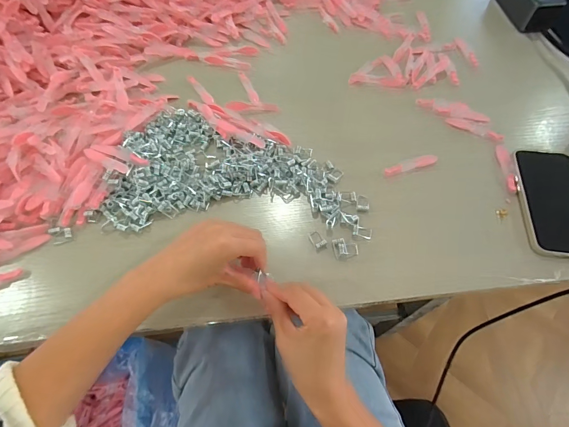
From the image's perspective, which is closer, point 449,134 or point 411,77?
point 449,134

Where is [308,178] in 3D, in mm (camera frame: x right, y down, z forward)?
(30, -45, 424)

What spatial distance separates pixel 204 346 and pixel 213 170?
218 mm

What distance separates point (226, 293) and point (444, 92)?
1.432 feet

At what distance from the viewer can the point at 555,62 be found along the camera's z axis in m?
0.529

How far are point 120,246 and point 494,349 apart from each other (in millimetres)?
1061

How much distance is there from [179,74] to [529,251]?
1.806 ft

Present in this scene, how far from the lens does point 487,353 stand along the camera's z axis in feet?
3.180

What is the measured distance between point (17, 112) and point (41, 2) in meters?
0.199

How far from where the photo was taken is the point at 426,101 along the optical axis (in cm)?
49.1

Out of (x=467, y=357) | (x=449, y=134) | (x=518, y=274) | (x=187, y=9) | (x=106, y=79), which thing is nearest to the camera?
(x=518, y=274)

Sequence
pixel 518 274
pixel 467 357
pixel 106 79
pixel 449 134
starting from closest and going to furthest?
pixel 518 274, pixel 449 134, pixel 106 79, pixel 467 357

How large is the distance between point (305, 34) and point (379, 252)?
418 millimetres

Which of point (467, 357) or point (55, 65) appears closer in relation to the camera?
point (55, 65)

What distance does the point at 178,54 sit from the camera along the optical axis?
1.818ft

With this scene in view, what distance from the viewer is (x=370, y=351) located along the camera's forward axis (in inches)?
16.20

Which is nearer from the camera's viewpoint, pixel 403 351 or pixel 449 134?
pixel 449 134

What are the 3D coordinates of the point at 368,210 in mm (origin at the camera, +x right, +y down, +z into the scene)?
(104, -4, 410)

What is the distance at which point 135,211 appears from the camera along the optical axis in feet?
1.331

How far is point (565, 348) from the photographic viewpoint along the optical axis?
98.8cm

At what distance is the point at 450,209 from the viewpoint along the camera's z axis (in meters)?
0.419

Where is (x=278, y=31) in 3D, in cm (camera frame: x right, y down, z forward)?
(-1.0, -31.9, 57.8)

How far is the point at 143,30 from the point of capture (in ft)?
1.834
